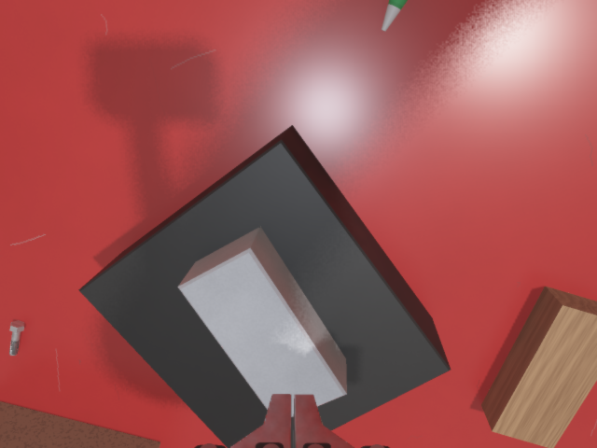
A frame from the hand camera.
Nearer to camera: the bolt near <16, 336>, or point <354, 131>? Point <354, 131>
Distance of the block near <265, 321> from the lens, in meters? 0.155 meters
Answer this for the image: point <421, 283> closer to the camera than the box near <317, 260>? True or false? False
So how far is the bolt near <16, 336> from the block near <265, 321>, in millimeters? 162 millimeters
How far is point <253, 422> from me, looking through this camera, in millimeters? 198 millimeters
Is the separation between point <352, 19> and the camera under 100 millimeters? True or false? False
